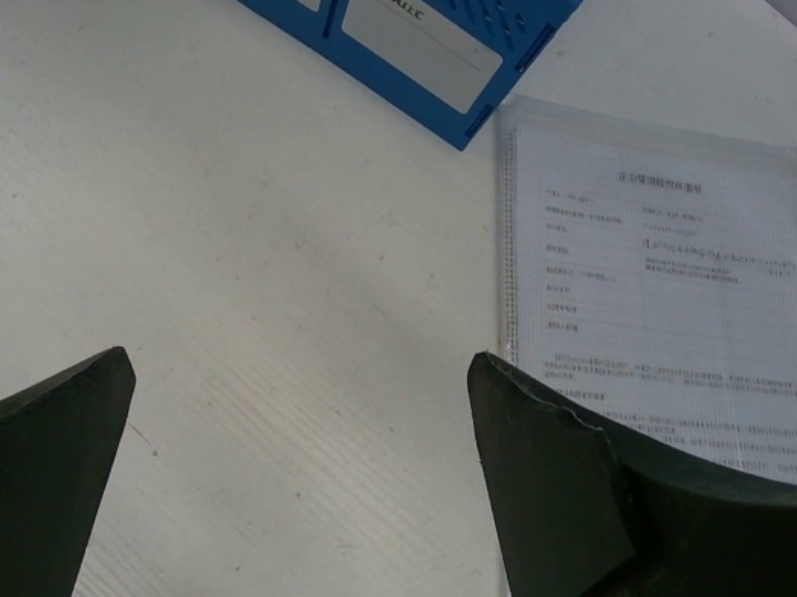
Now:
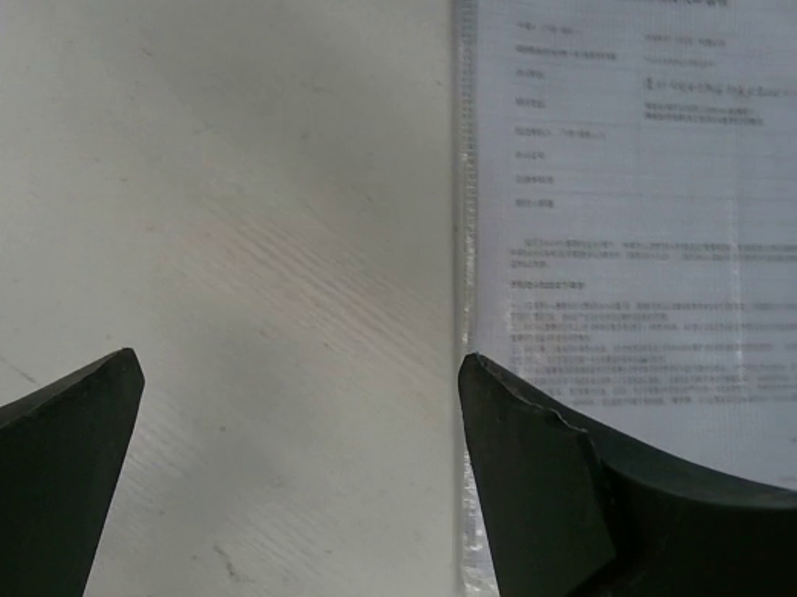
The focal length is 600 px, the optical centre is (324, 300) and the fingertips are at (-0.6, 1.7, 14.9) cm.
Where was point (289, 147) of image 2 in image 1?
[368, 264]
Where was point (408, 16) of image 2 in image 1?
[463, 178]
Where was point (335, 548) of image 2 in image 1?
out of view
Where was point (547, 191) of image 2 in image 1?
[572, 318]
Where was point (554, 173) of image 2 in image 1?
[578, 304]
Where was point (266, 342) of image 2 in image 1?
[340, 421]
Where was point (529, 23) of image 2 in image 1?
[554, 191]
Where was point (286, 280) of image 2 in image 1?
[360, 369]
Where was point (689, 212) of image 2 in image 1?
[687, 346]
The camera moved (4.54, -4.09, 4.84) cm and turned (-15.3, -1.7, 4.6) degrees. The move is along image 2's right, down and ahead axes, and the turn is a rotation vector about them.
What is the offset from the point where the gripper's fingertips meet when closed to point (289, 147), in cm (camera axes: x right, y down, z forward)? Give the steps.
Same point in image 1: (368, 264)
Lens distortion: small
Without the rotation = (368, 264) rotated by (15.3, 1.7, -4.6) degrees = (379, 92)
Shift in x = 379 - 289 = 90 px
Pixels from centre = 379 - 324 = 55 px
Depth = (focal length · move right - pixels from centre · move ahead) / shift = (600 · 4.54 - 55 · 4.84) / 90 = (2724 - 266.2) / 90 = 2457.8 / 90 = 27.3 cm
Right of the camera = (x - centre x) · depth / focal length = (289 - 324) · 27.3 / 600 = -1.6 cm
Down from the camera = (y - centre y) · depth / focal length = (147 - 300) · 27.3 / 600 = -7.0 cm
From the fingertips = (right, down, depth) - fingertips = (-1.6, -7.0, 27.3) - (-0.6, 1.7, 14.9) = (-1.0, -8.7, 12.4) cm
Is that point where the fingertips would close? no
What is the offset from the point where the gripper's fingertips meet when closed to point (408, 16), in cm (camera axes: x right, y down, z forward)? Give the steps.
Same point in image 1: (463, 178)
Lens distortion: small
Without the rotation = (463, 178) rotated by (15.3, 1.7, -4.6) degrees = (479, -18)
Shift in x = 479 - 408 = 71 px
Pixels from centre = 479 - 324 = 155 px
Depth = (focal length · move right - pixels from centre · move ahead) / shift = (600 · 4.54 - 155 · 4.84) / 71 = (2724 - 750.2) / 71 = 1973.8 / 71 = 27.8 cm
Right of the camera ≈ 3.9 cm
Down from the camera ≈ -13.3 cm
From the fingertips = (right, down, depth) - fingertips = (3.9, -13.3, 27.8) - (-0.6, 1.7, 14.9) = (4.5, -15.0, 12.9) cm
Is that point where the fingertips would close? no
